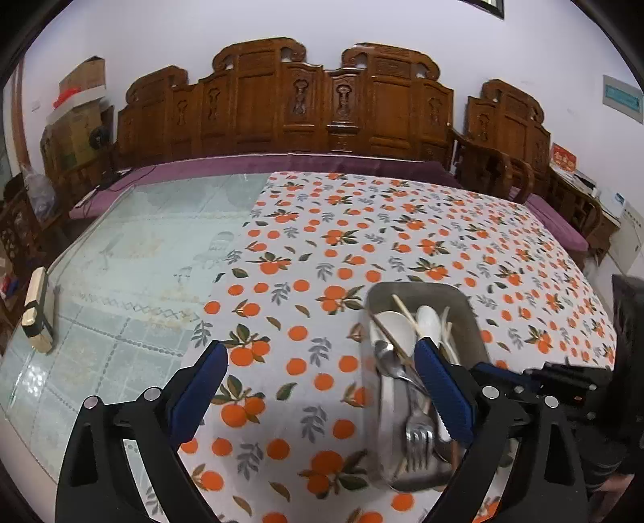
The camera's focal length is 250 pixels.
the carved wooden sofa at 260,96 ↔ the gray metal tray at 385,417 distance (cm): 139.1
